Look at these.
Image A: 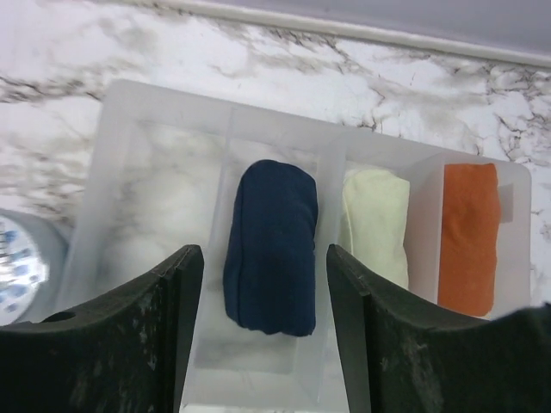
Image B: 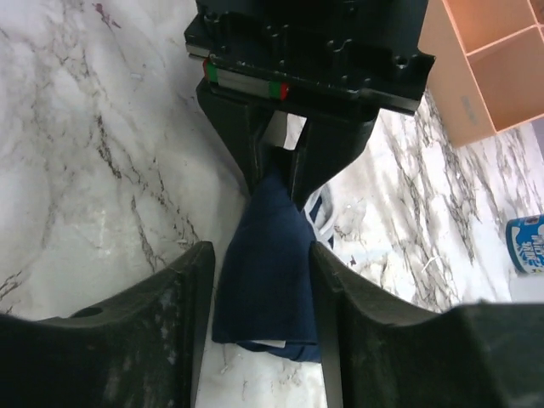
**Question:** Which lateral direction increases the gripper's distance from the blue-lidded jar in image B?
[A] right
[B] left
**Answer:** B

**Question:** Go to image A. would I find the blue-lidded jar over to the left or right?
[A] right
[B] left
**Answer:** B

